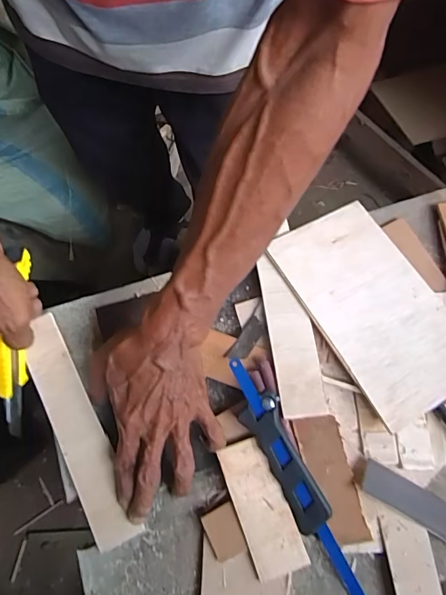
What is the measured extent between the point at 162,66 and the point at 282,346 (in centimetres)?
30.4

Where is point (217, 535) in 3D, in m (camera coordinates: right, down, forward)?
(-0.005, 0.205, 0.376)

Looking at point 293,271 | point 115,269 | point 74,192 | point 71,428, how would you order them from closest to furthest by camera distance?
point 71,428, point 293,271, point 74,192, point 115,269

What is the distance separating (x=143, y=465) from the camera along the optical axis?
1.184ft

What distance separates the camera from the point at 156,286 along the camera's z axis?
46.0 cm

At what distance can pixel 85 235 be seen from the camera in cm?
103.3

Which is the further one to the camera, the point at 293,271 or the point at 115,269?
the point at 115,269

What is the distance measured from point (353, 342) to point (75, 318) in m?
0.282

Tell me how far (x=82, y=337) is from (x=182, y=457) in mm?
164

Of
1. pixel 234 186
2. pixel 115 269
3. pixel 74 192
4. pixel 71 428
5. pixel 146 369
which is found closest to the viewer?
pixel 234 186

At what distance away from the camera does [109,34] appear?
1.261 ft

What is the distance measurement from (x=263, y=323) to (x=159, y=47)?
0.935 ft

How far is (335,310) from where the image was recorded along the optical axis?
42.7 centimetres

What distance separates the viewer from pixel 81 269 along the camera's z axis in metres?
1.014

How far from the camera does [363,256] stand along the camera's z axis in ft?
1.489

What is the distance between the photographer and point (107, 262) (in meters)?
1.056

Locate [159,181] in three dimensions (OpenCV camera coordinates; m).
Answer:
(-0.145, -0.266, 0.973)

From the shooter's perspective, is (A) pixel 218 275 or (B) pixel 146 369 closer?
(A) pixel 218 275

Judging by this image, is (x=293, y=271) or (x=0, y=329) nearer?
(x=0, y=329)

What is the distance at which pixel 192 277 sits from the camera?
308 millimetres

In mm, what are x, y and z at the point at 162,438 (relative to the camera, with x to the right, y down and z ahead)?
(-52, 120, 366)

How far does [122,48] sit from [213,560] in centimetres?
47.0

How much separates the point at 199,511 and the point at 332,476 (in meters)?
0.123
